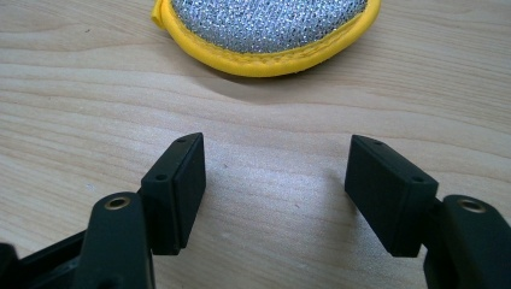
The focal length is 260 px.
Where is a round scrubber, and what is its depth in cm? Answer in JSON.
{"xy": [258, 39], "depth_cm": 11.3}
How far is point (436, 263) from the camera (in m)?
0.06
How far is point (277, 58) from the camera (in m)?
0.12
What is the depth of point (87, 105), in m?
0.12
